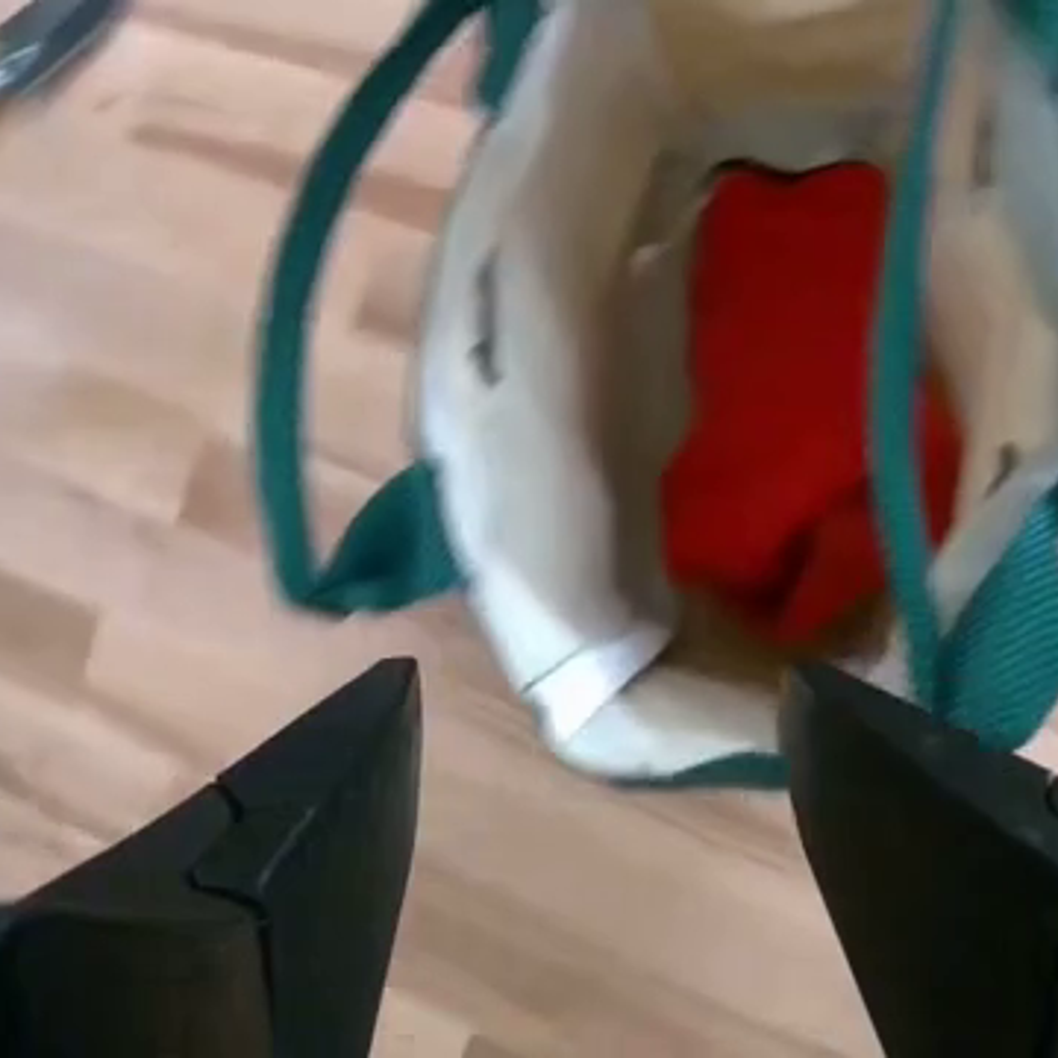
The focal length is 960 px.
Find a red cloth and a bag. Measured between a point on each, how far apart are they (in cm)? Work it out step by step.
Red cloth: pixel (765, 498), depth ≈ 26.0 cm
Bag: pixel (648, 89), depth ≈ 26.2 cm
Gap across the image ≈ 11.7 cm
Depth gap = 26.2 − 26.0 = 0.2 cm
Total distance = √(gap across the image² + depth gap²) = √(11.7² + 0.2²) = 11.7 cm
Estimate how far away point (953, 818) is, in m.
0.071
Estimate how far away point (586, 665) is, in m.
0.199
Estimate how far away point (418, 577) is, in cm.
18.1
